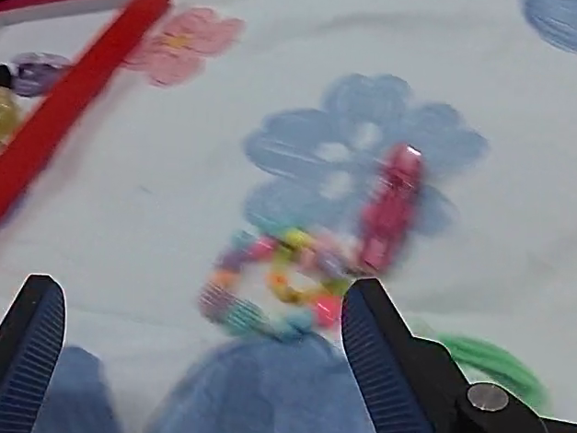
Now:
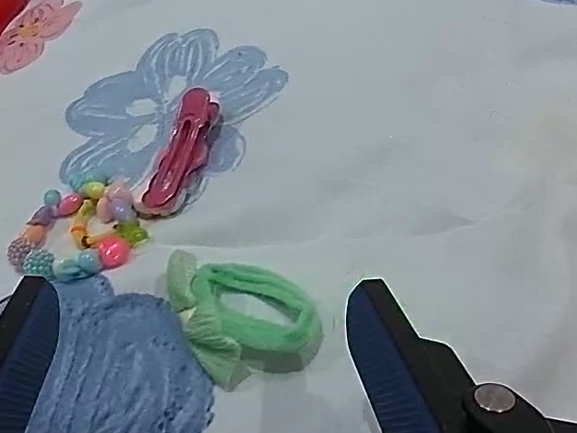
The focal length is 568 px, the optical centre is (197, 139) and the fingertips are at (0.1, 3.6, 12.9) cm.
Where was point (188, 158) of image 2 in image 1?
[398, 218]
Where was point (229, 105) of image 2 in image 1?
[431, 165]
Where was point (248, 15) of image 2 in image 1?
[436, 68]
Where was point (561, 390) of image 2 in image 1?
out of view
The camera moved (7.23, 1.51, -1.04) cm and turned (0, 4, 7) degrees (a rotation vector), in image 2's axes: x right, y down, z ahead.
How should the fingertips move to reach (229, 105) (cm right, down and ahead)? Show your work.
Same point in image 1: (431, 165)
Lens distortion: too large to triangulate
Estimated depth ≈ 25.3 cm
Right of the camera = (x − centre x) × depth / focal length = (229 − 197) × 25.3 / 568 = 1.4 cm
Down from the camera = (y − centre y) × depth / focal length = (105 − 139) × 25.3 / 568 = -1.5 cm
From the fingertips = (right, down, depth) − fingertips = (1.4, -1.5, 25.3) − (0.1, 3.6, 12.9) = (1.3, -5.1, 12.4) cm
Between the fingers? no
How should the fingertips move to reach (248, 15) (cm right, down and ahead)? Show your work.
Same point in image 1: (436, 68)
Lens distortion: too large to triangulate
Estimated depth ≈ 28.9 cm
Right of the camera = (x − centre x) × depth / focal length = (248 − 197) × 28.9 / 568 = 2.6 cm
Down from the camera = (y − centre y) × depth / focal length = (15 − 139) × 28.9 / 568 = -6.3 cm
From the fingertips = (right, down, depth) − fingertips = (2.6, -6.3, 28.9) − (0.1, 3.6, 12.9) = (2.5, -9.9, 16.0) cm
Between the fingers? no
